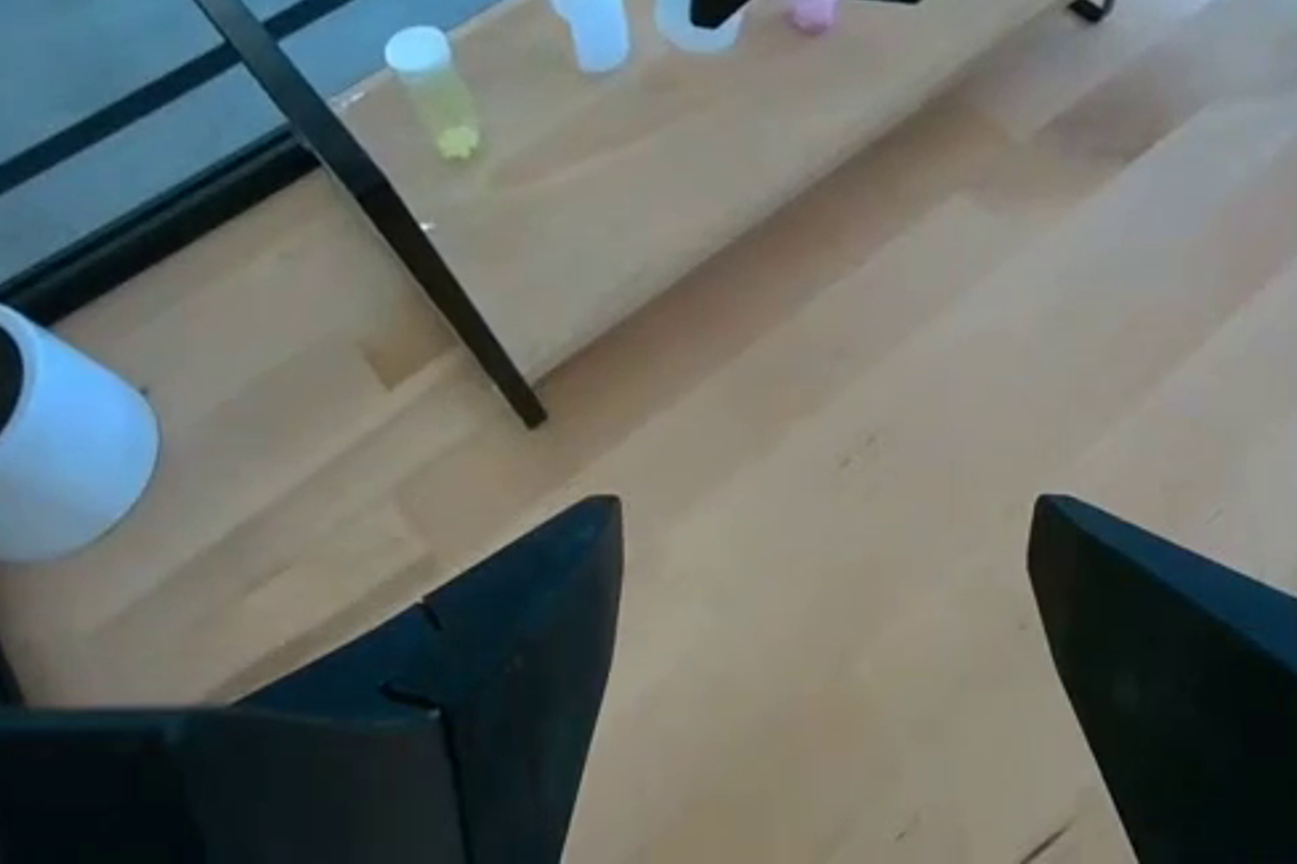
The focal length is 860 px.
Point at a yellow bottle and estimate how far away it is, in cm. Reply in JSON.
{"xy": [431, 89], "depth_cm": 37.8}
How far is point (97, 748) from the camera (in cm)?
3.6
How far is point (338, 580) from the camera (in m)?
0.379
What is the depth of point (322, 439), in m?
0.407
